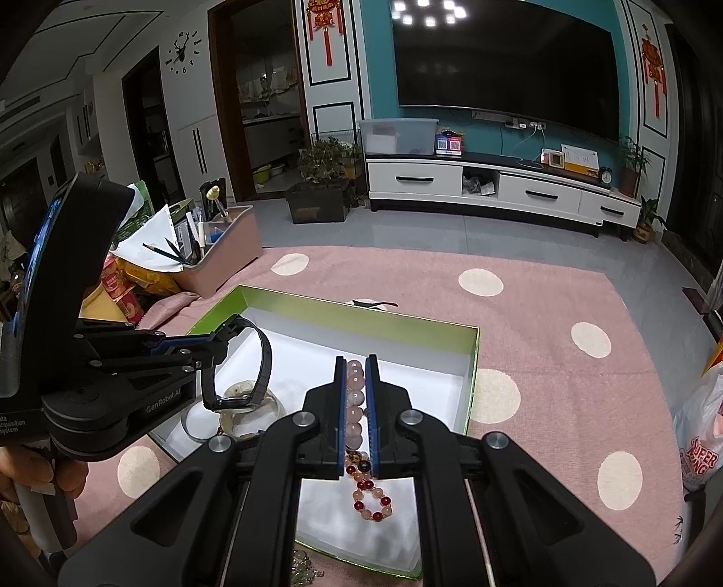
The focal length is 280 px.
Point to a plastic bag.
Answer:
(699, 441)

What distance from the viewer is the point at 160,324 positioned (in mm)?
379

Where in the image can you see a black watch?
(264, 361)

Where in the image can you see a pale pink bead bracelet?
(354, 397)

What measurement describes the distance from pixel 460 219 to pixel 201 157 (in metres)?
2.451

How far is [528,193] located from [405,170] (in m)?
0.797

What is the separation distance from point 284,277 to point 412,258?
216 mm

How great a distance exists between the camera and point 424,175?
1560mm

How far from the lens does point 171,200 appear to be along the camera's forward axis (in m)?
3.205

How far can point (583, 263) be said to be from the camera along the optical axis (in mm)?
1172

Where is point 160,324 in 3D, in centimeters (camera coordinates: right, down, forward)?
(-32.4, 5.2, 37.3)

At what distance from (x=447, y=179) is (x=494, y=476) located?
5.711ft

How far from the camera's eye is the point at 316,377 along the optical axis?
0.288m

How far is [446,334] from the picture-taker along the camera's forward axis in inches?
9.48

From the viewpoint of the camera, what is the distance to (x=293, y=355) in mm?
315

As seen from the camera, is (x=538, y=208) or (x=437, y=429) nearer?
(x=437, y=429)

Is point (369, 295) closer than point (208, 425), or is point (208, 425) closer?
point (208, 425)

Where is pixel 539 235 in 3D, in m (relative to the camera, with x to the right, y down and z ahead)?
(1.122, -0.355, 1.425)

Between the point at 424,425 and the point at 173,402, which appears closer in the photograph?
the point at 424,425

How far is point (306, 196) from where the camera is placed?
167.8 centimetres
